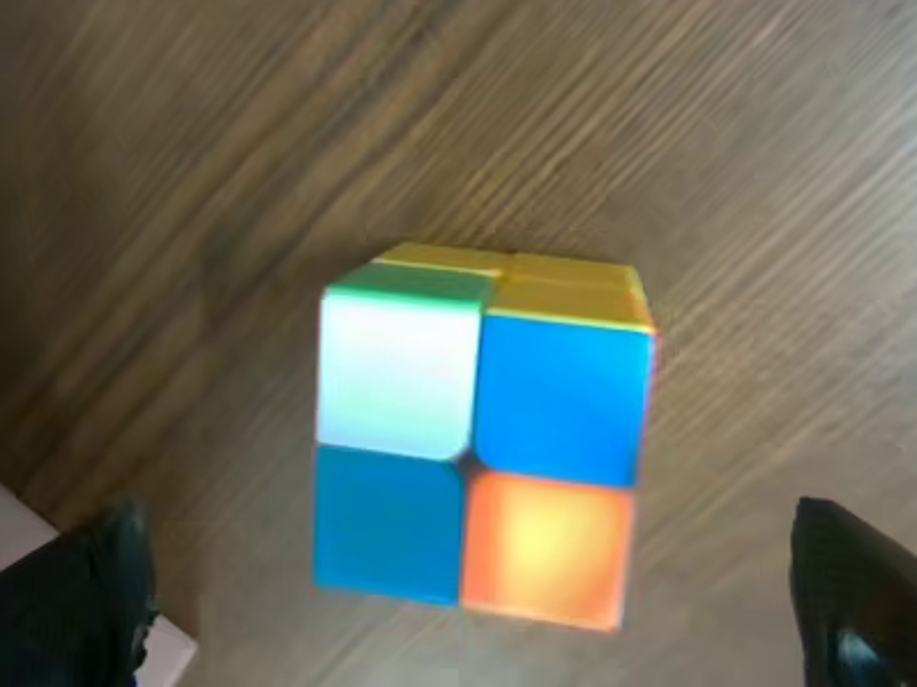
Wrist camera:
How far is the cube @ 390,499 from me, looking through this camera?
11.5 cm from the camera.
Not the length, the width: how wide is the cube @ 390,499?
Close to 2.3 cm.
